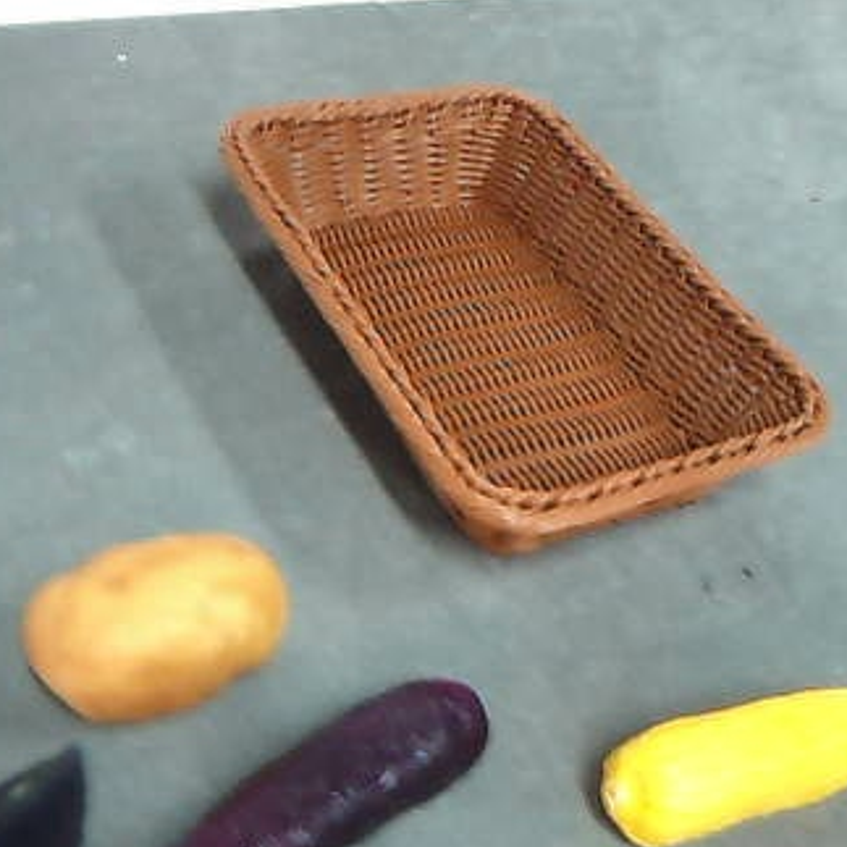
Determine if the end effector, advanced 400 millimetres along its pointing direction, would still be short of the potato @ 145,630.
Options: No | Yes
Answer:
No
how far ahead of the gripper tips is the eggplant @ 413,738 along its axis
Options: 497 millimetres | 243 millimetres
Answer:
243 millimetres
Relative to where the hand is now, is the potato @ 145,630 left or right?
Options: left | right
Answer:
left
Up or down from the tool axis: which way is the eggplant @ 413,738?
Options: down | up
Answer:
down
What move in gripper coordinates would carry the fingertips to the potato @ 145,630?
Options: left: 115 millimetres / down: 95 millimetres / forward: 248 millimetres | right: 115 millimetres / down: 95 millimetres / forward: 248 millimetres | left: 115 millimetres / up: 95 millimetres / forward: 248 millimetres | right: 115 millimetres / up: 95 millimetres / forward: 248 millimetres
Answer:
left: 115 millimetres / down: 95 millimetres / forward: 248 millimetres
